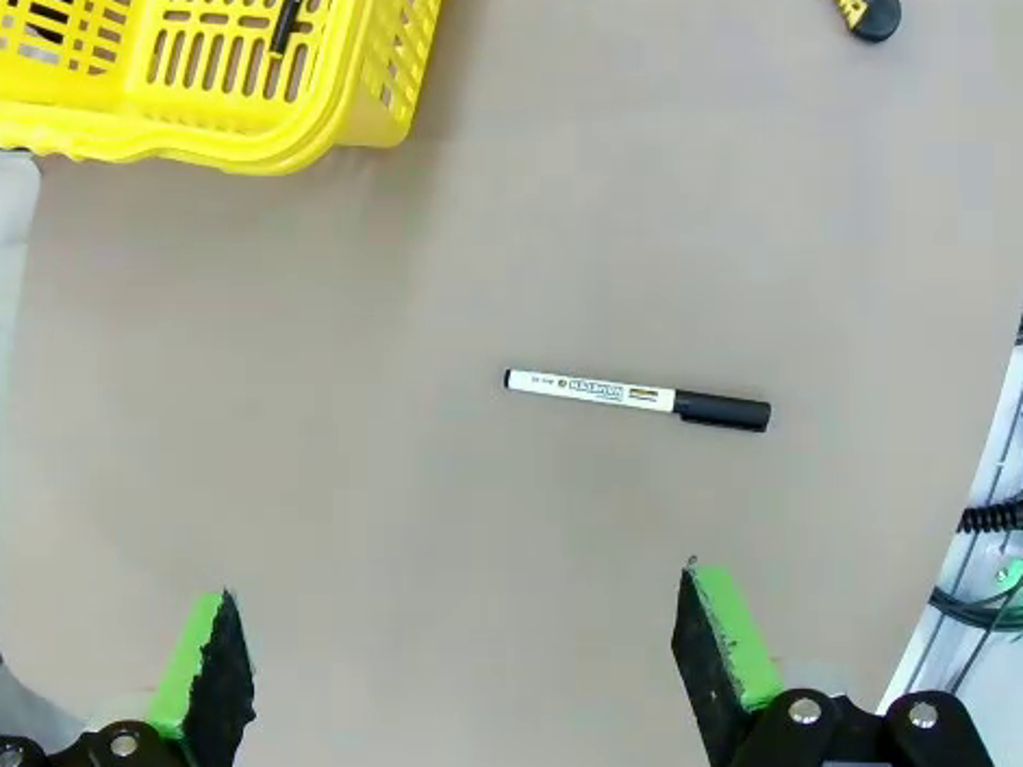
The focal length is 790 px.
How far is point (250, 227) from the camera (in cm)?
43.8
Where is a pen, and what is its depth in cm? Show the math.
Position in the image: (704, 409)
Endpoints: (504, 378), (770, 419)
Apparent span = √((770 - 504)² + (419 - 378)²) = 269 px
Real span ≈ 14.0 cm
Distance from the camera = focal length × real span / apparent span = 790 × 14.0 / 269 = 41.1 cm
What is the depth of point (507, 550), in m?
0.421
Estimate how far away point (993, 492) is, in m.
0.477
